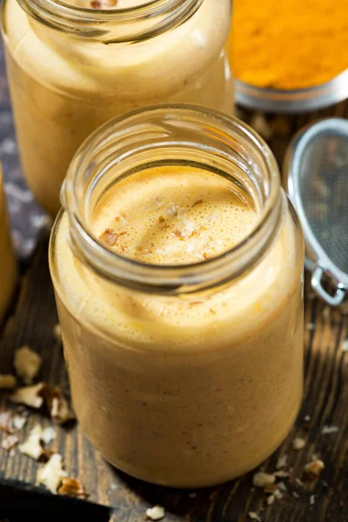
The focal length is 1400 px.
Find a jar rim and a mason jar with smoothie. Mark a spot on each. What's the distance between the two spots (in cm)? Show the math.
Jar rim: pixel (116, 150), depth ~ 45.0 cm
Mason jar with smoothie: pixel (180, 296), depth ~ 41.3 cm
Difference in the image plane ~ 5.0 cm
Depth difference = 45.0 - 41.3 = 3.7 cm
Distance = sqrt(difference in the image plane**2 + depth difference**2) = sqrt(5.0**2 + 3.7**2) = 6.2 cm
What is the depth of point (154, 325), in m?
0.421
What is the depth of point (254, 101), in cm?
61.7
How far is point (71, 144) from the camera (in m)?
0.505
